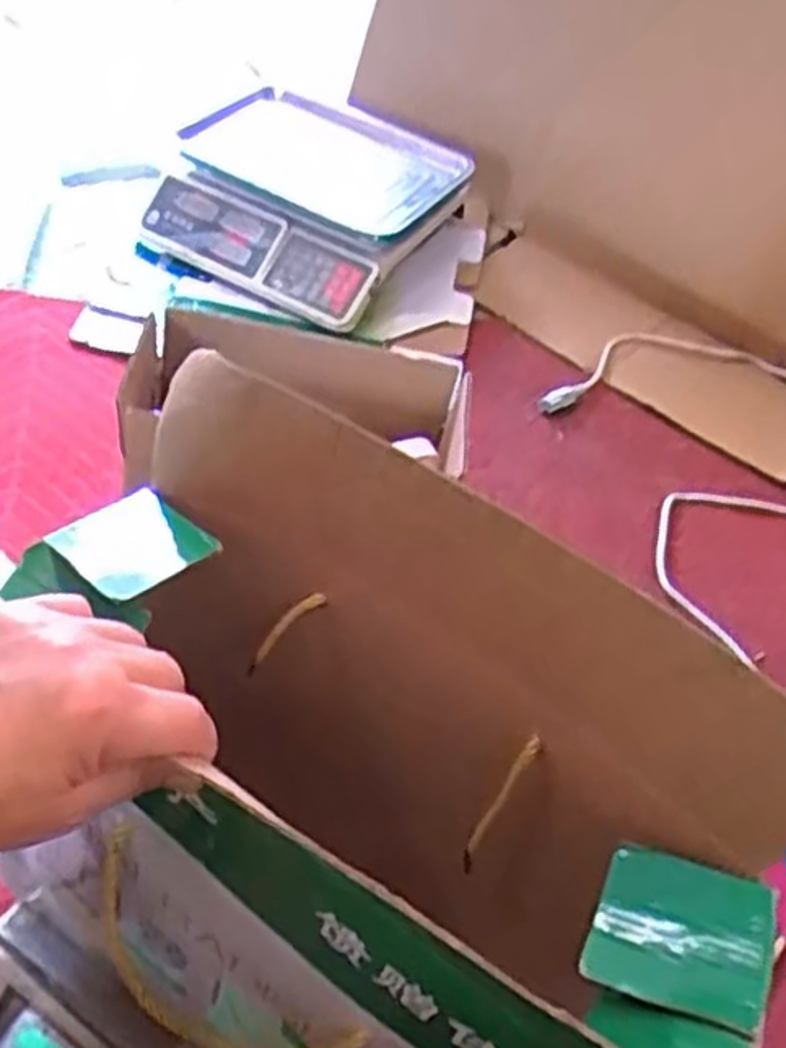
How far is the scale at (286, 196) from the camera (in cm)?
134.9
